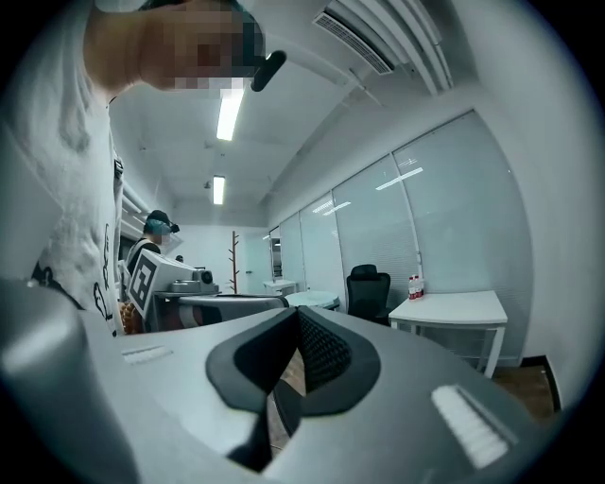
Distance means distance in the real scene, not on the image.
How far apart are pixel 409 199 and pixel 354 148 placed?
120.1cm

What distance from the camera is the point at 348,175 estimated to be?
82.25 inches

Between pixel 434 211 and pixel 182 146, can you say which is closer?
pixel 434 211

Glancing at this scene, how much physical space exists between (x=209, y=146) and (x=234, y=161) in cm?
65.1

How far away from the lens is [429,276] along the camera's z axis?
119.9 cm

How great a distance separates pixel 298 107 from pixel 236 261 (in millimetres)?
4393

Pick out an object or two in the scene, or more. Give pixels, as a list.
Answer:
- white desk [451, 307]

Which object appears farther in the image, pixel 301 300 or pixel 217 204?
pixel 217 204

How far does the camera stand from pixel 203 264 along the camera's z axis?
3861mm

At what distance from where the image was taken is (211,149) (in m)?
2.22

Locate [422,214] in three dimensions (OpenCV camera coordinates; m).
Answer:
(1.266, -0.283, 1.261)

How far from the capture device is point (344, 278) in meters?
2.25

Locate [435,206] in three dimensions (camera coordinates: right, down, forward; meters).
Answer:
(1.343, -0.347, 1.134)

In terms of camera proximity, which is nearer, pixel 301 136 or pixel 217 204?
pixel 301 136

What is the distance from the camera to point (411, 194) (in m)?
1.34

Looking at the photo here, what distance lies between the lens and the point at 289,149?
8.668 ft

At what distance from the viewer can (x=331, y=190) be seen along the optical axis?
242.9cm

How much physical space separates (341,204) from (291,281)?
8.102ft
